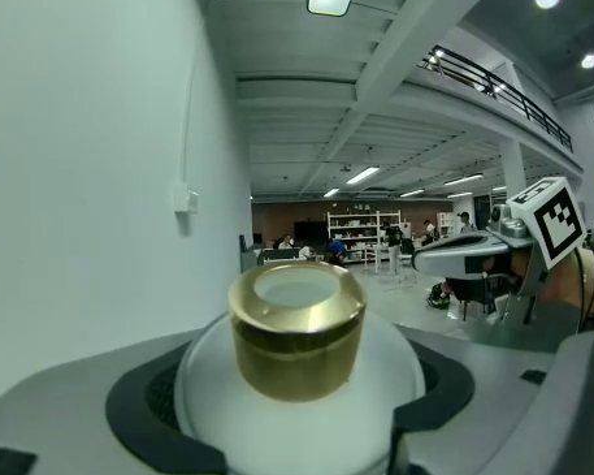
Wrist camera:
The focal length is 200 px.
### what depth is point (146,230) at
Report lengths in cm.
38.8 cm

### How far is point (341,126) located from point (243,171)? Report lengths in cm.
140.0 cm

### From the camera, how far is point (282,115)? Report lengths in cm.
210.5 cm

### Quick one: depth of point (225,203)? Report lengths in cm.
116.1 cm

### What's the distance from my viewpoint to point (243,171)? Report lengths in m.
1.956 m

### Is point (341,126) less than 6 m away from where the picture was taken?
yes

